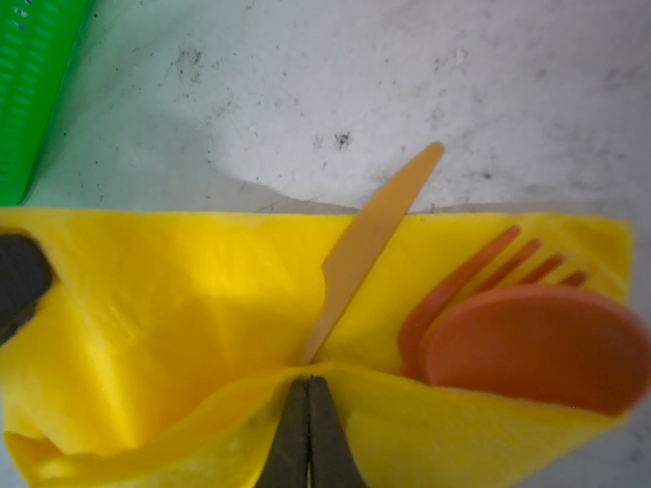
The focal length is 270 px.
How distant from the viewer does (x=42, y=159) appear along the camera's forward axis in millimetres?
193

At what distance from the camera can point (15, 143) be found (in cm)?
17.2

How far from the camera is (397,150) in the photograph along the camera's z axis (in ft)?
0.309

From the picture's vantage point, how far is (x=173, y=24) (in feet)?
0.459

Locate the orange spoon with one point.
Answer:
(533, 346)

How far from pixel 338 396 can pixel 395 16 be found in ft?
0.401

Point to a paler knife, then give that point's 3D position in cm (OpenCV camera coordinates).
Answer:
[377,245], at (1.7, 0.0, 9.2)

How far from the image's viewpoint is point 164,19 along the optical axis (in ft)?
0.471

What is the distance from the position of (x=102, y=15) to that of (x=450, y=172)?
237 mm

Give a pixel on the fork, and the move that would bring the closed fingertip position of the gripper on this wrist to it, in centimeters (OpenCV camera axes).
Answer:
(455, 283), offset (4.5, -3.7, -1.3)

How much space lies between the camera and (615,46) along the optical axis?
0.075 metres

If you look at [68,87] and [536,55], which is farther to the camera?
[68,87]

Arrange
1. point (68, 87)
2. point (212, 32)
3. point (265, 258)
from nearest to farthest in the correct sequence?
point (265, 258)
point (212, 32)
point (68, 87)

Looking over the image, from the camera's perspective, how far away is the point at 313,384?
0.288 ft

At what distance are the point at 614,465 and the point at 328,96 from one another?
12.9 centimetres

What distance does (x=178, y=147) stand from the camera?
135 mm

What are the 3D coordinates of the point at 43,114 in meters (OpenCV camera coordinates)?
(-0.200, -0.086, 0.177)

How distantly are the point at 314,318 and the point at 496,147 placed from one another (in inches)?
3.02

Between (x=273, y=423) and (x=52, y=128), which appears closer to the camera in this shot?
(x=273, y=423)

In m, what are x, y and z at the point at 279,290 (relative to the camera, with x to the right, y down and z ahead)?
(-0.018, 0.017, 0.104)
